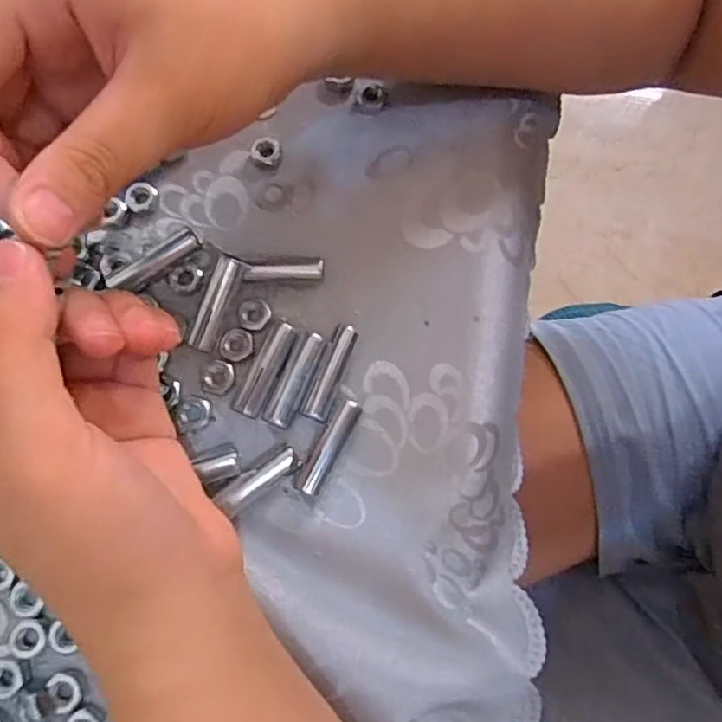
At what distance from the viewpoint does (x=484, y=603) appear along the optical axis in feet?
0.779

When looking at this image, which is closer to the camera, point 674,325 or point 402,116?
point 402,116

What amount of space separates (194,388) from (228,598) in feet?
0.312

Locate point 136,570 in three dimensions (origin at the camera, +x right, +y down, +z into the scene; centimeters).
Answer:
(-5.4, 5.0, 14.9)

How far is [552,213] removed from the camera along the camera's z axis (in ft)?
3.476

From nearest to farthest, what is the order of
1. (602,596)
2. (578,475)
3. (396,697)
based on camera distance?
(396,697) → (578,475) → (602,596)

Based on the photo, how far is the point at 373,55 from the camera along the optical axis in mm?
228

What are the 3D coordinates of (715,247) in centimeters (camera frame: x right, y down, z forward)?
(64.8, -20.9, 111.5)

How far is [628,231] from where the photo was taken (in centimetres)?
108.1

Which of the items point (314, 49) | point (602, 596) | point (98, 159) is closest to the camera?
point (98, 159)

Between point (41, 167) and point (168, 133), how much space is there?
0.108 ft

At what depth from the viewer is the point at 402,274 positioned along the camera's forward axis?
262 mm

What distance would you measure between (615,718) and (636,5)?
0.410 m

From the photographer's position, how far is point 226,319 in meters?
0.254

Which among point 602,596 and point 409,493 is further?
point 602,596

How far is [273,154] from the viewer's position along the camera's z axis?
27.1 cm

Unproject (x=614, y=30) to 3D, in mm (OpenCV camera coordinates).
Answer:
(109, -142, 261)

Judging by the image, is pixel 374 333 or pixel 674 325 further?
pixel 674 325

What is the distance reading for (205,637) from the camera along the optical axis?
16.4 cm

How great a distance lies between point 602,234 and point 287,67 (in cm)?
100.2

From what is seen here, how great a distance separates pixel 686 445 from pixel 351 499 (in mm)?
224

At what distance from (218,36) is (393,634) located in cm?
20.3

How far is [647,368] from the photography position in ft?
1.202
